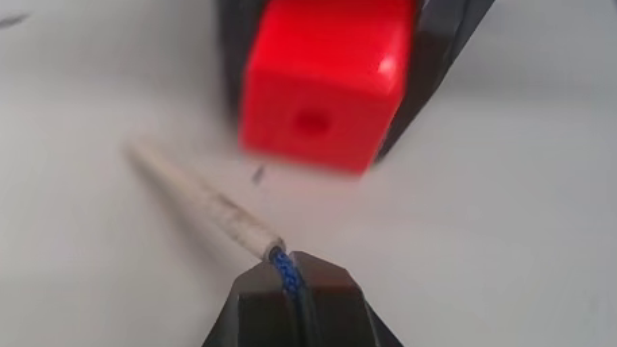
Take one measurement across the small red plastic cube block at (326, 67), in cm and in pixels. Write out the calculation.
Real span ≈ 3.0 cm
Endpoints: (252, 51), (404, 85)
Span in the image = √((404 − 252)² + (85 − 51)²) = 156 px
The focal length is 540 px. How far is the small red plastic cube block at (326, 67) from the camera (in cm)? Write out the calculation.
Distance = focal length × real span ÷ span in the image = 540 × 3.0 ÷ 156 = 10.4 cm
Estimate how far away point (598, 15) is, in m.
0.150
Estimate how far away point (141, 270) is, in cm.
10.8
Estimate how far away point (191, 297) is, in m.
0.105
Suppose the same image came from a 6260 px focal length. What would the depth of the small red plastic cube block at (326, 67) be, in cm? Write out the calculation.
Distance = focal length × real span ÷ span in the image = 6260 × 3.0 ÷ 156 = 120.4 cm
